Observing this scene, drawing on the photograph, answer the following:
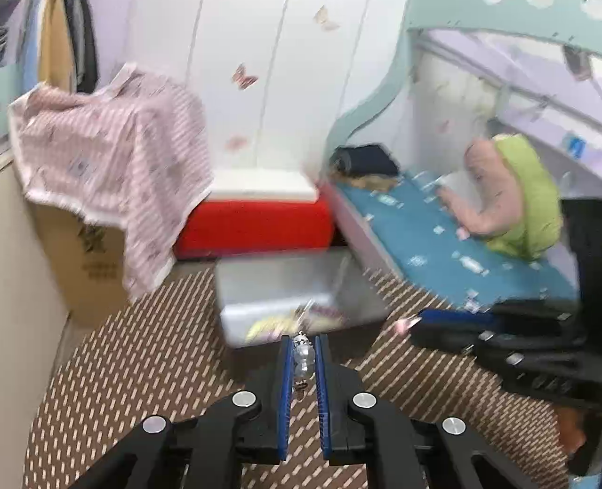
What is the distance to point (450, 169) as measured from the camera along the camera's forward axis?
1.792 m

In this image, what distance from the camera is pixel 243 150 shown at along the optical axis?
1.467 metres

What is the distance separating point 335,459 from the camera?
60 millimetres

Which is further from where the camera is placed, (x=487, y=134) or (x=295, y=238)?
(x=487, y=134)

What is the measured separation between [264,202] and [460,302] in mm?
908

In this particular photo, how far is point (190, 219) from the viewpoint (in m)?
1.223

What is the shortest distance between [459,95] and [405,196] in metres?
0.843

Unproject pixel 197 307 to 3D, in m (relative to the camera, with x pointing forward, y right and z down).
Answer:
(0.295, -0.112, 0.067)

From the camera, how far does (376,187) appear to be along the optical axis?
142.6cm

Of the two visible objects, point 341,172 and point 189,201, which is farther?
point 341,172

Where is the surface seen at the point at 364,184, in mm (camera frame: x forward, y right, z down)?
(1404, 313, -301)

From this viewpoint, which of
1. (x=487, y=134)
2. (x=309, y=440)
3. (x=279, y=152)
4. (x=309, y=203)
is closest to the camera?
(x=309, y=440)

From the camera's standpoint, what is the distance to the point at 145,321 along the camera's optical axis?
265 millimetres

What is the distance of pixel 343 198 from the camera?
1.362m

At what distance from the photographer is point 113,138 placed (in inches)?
23.15

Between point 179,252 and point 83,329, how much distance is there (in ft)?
1.933

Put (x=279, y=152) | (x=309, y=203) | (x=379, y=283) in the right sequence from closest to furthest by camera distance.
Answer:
(x=379, y=283)
(x=309, y=203)
(x=279, y=152)

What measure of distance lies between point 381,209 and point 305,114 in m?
0.641

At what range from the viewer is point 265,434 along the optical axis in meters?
0.064

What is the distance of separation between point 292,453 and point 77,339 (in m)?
1.169

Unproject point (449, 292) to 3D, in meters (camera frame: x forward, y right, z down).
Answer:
(0.865, 0.490, 0.150)

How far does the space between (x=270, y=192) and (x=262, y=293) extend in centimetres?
106.3
